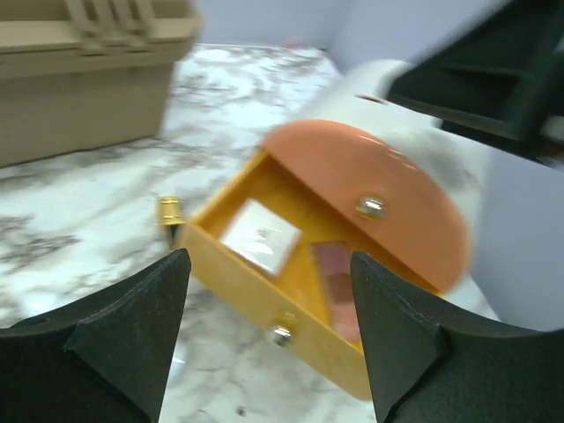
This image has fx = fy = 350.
the spot at pixel 436,147 camera range	28.1cm.
camera distance the spot at pixel 401,67 minus the spot at pixel 371,345	24.5cm.
the spot at pixel 354,318 or the spot at pixel 77,322 farther away	The spot at pixel 354,318.
lens-to-spot at pixel 25,218 distance	37.2cm.
measured depth of the spot at pixel 113,67	31.8cm.
true distance the spot at pixel 25,218 to the spot at pixel 354,318	36.6cm.
